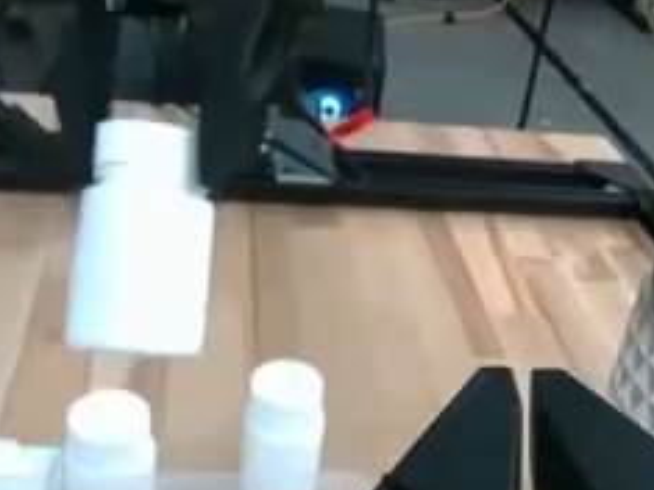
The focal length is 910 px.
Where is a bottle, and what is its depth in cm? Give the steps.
Pixel: (285, 407)
Endpoints: (246, 432), (321, 440)
Span in pixels = √((321 - 246)² + (440 - 432)²) = 75 px
Physical span ≈ 3.7 cm
Depth = focal length · physical span / span in pixels = 910 · 3.7 / 75 = 44.9 cm
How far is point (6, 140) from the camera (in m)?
0.680
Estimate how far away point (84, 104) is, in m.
0.276
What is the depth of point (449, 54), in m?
3.801
